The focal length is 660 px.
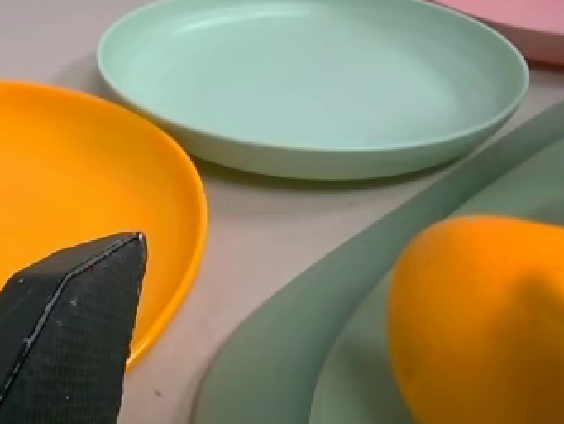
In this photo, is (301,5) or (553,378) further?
(301,5)

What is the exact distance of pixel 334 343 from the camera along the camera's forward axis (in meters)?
0.165

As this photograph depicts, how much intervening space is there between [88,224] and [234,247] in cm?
4.9

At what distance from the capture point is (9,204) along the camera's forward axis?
0.229 metres

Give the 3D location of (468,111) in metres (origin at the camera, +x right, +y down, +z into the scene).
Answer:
(0.081, -0.043, 0.279)

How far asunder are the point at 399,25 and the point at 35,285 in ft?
0.994

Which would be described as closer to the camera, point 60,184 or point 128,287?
point 128,287

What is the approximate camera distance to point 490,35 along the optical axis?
30.5 centimetres

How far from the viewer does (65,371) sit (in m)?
0.074

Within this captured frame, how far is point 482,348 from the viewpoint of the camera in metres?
0.108

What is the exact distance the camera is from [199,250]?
0.173 m

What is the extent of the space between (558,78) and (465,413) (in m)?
0.263

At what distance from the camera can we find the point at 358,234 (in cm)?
21.4

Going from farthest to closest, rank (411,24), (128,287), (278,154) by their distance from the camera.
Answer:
(411,24), (278,154), (128,287)

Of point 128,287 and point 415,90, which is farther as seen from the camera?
point 415,90

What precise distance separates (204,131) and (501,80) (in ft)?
0.451

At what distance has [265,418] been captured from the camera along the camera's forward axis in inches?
5.99

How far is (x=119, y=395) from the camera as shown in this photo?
93mm

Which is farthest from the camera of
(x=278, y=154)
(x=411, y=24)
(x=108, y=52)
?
(x=411, y=24)

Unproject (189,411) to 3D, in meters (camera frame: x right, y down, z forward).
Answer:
(-0.022, 0.047, 0.157)

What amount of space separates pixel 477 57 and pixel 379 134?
0.072 metres

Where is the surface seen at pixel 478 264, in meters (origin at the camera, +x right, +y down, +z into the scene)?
(0.037, 0.010, 0.120)

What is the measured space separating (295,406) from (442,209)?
10.2 cm
